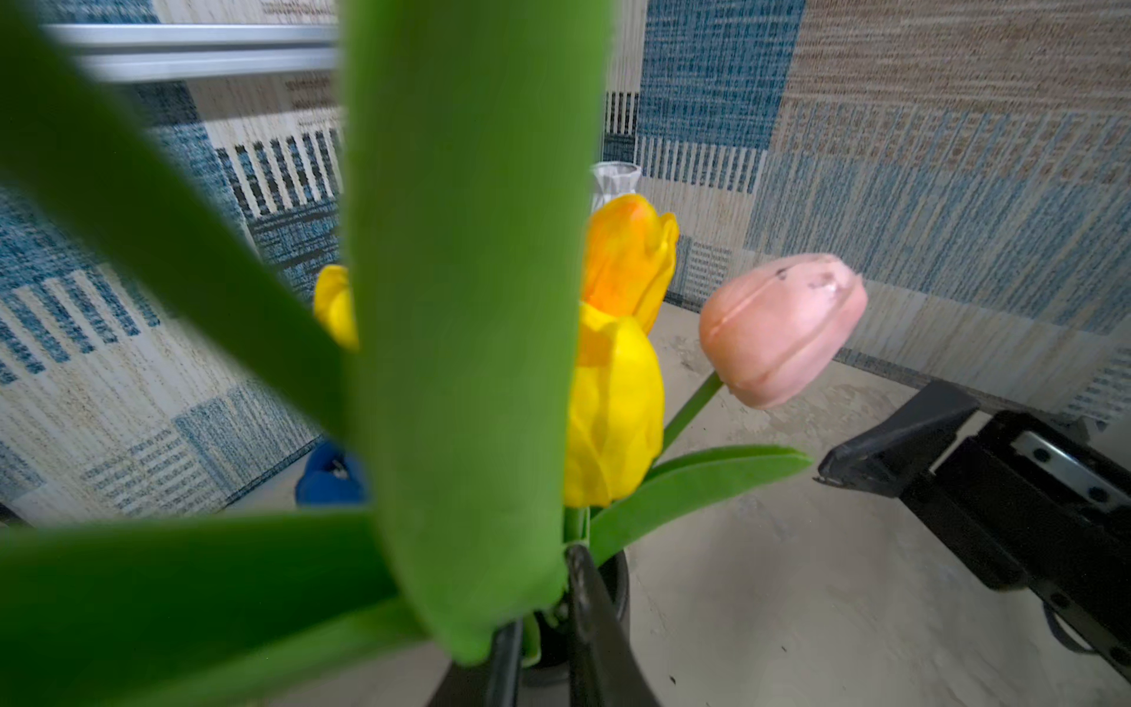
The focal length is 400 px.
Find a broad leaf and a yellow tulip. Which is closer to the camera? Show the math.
Broad leaf: at (704, 477), depth ≈ 12.3 cm
Yellow tulip: at (630, 241), depth ≈ 9.9 cm
Depths: 9.9 < 12.3
Closer to the camera: yellow tulip
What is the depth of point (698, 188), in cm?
66.5
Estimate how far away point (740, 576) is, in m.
0.36
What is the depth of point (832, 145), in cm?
52.6
